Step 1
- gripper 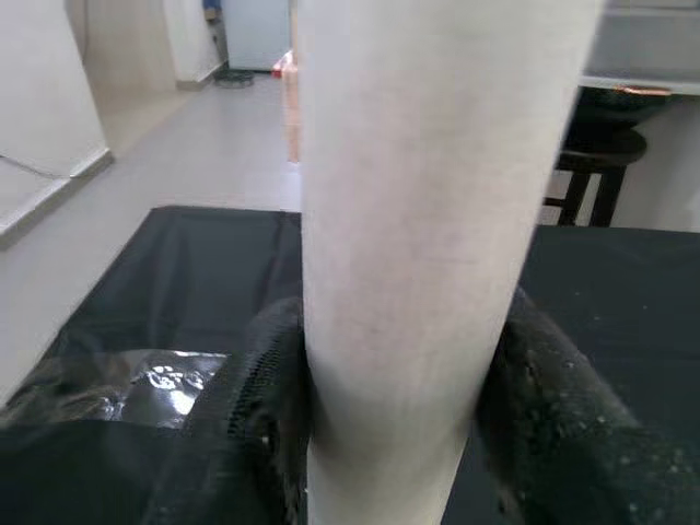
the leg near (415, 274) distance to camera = 5.6 centimeters.
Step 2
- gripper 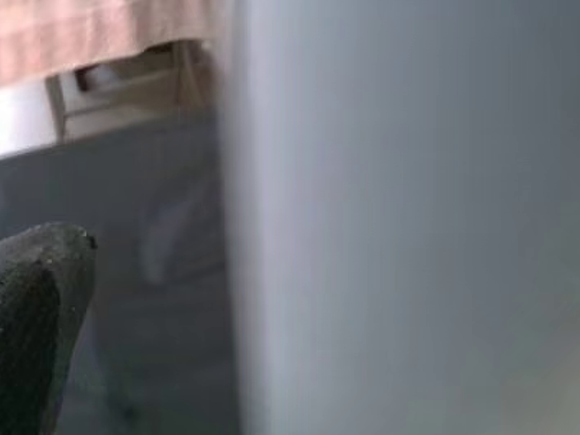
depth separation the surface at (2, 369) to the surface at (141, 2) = 91.0 centimeters.
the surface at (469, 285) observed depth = 5.2 centimeters.
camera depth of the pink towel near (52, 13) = 90.5 centimeters.
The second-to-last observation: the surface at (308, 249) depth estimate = 6.4 centimeters.
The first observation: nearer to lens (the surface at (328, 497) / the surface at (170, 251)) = The surface at (328, 497).
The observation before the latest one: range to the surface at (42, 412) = 29.8 centimeters.
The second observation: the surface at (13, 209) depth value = 36.6 centimeters.
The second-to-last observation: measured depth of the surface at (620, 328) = 39.1 centimeters.
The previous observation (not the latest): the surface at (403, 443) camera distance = 7.2 centimeters.
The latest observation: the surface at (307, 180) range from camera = 4.9 centimeters.
